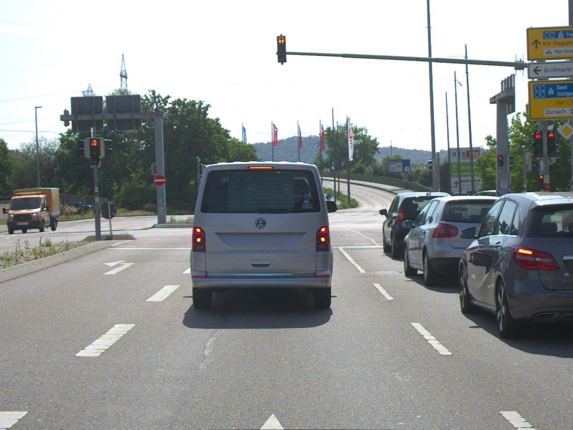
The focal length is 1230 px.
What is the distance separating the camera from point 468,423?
8209mm

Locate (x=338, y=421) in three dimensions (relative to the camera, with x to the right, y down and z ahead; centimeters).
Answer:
(35, 137, 824)

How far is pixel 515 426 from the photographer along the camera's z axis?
26.3ft

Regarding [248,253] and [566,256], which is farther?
[248,253]

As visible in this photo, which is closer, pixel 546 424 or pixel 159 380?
pixel 546 424

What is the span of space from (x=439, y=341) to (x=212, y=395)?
4063mm

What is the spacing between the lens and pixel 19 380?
10142 millimetres

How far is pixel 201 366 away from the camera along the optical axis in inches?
436

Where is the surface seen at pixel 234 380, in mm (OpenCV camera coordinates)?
(-432, 1364, 10204)

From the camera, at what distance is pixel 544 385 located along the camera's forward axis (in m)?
9.94

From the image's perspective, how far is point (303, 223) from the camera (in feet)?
51.4

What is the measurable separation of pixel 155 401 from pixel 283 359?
102 inches

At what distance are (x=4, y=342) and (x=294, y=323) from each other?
11.9ft

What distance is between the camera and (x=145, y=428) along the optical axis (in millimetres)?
8081

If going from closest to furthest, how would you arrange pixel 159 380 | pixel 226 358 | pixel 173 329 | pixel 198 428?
pixel 198 428, pixel 159 380, pixel 226 358, pixel 173 329

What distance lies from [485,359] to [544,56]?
27.6 metres

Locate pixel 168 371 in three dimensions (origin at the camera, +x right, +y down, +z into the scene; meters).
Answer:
(-1.03, 1.35, 10.72)

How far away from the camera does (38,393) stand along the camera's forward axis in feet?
30.9

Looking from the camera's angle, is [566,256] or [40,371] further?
[566,256]

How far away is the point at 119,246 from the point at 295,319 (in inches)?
776

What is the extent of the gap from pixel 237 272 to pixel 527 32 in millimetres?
24473

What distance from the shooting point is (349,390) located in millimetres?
9730

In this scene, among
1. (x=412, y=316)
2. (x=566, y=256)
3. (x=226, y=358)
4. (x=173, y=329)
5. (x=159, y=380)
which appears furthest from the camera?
(x=412, y=316)
